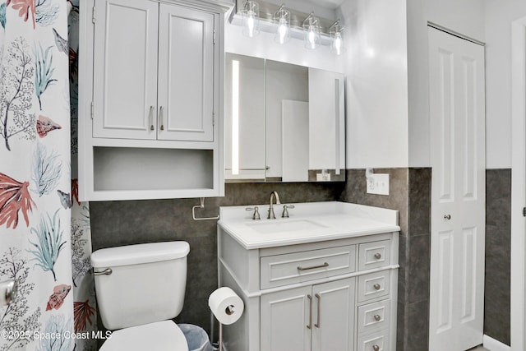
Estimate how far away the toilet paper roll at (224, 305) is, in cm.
121.8
